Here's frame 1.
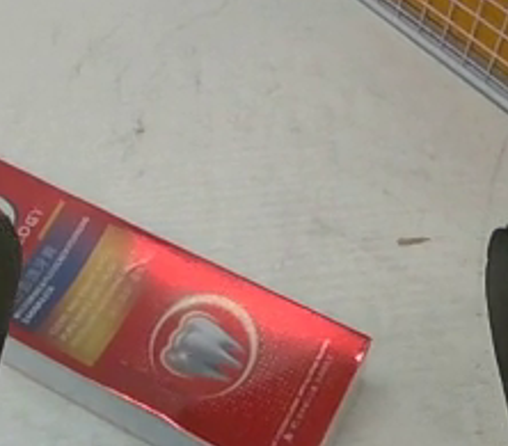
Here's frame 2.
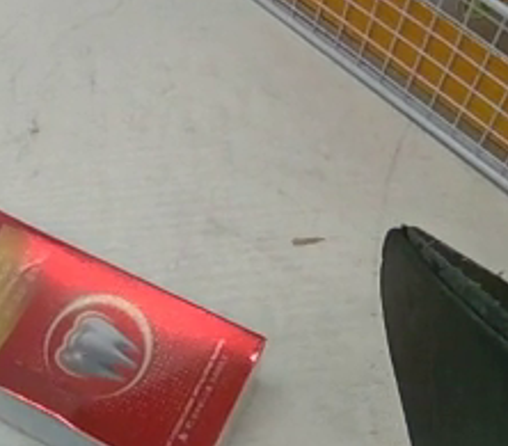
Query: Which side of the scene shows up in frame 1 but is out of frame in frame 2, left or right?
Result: left
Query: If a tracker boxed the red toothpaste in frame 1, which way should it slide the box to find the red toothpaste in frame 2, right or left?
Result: left
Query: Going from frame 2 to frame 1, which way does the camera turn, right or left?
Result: left
